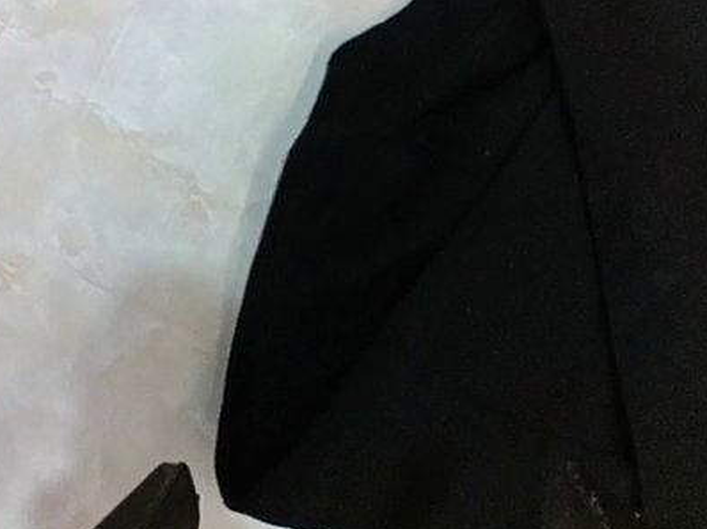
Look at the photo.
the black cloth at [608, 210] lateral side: Right.
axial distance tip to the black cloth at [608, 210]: 9 cm.
